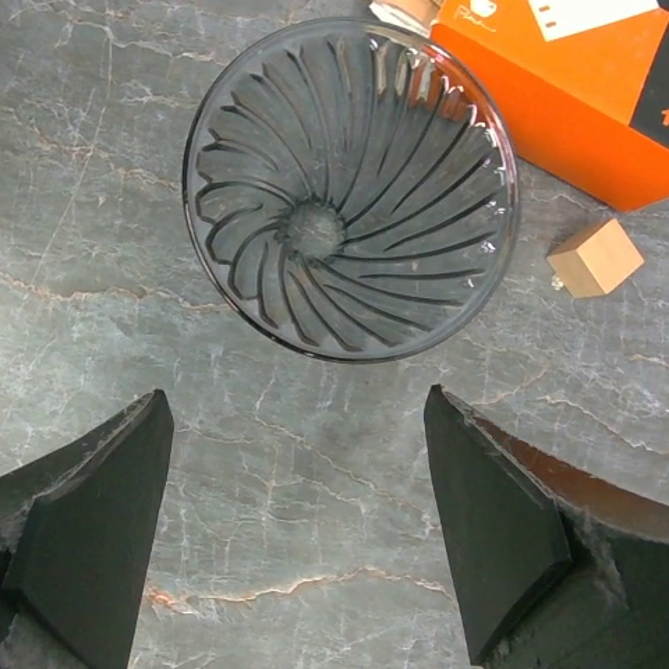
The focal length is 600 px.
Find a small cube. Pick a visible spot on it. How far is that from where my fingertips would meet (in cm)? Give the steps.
Where the fingertips would meet: pixel (297, 404), depth ≈ 15.0 cm
Small cube: pixel (594, 258), depth ≈ 26.7 cm
Ahead = object depth - fingertip depth = 26.7 - 15.0 = 11.7 cm
Right of the fingertips ≈ 13.1 cm
Down from the fingertips ≈ -5.1 cm
Distance = √(ahead² + right² + down²) = √(11.7² + 13.1² + (-5.1)²) = 18.3 cm
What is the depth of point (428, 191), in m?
0.222
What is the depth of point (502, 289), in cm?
28.6
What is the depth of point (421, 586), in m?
0.276
